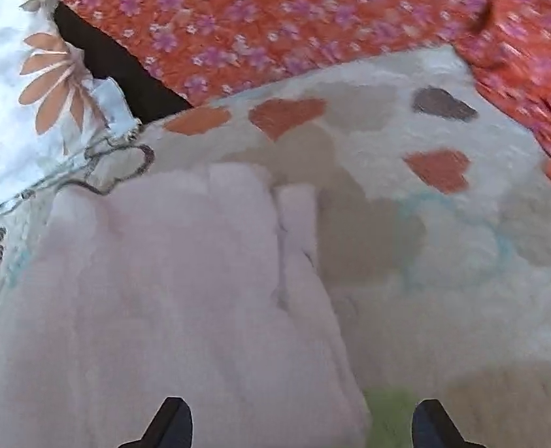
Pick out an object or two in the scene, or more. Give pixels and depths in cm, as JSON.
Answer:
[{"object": "garment", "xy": [172, 331], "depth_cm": 20.3}]

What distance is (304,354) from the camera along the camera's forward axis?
17.3 centimetres

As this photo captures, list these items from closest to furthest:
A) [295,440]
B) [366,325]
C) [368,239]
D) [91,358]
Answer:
[295,440] < [91,358] < [366,325] < [368,239]

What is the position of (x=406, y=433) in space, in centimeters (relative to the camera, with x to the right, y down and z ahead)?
(6.5, 10.3, 17.2)

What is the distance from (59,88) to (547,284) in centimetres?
55.0

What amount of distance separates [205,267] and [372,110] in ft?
0.874

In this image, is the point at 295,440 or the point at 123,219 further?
the point at 123,219

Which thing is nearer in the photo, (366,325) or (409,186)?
(366,325)

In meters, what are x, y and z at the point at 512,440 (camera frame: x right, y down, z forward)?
(0.118, 0.103, 0.152)

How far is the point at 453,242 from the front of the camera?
10.41 inches

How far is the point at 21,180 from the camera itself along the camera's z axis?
1.537ft

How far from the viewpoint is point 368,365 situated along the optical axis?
21.0 centimetres

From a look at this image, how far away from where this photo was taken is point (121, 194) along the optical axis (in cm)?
34.4

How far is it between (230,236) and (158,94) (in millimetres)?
386

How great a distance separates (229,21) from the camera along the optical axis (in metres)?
0.496

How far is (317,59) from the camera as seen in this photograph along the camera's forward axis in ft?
1.770

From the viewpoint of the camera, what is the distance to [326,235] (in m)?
0.294

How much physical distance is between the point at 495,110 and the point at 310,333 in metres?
0.346
